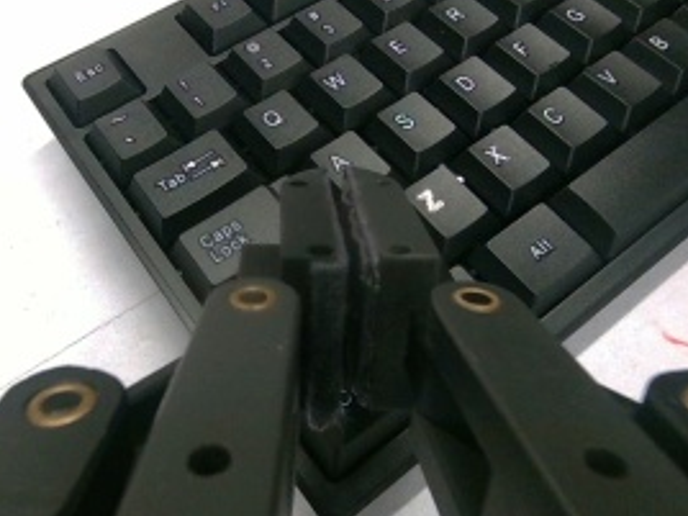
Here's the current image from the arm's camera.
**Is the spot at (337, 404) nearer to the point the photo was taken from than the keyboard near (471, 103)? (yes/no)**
yes

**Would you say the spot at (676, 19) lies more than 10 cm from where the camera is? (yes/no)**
yes

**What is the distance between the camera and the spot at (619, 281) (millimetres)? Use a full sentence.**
Along the camera's viewing axis, the spot at (619, 281) is 116 mm out.

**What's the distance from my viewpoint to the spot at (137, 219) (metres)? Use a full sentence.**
Looking through the camera, the spot at (137, 219) is about 0.116 m away.

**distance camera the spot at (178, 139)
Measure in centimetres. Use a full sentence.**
The spot at (178, 139) appears at a camera distance of 12.6 cm.

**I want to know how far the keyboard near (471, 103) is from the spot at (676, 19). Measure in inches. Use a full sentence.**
The estimated distance from the spot at (676, 19) to the keyboard near (471, 103) is 2.5 in.

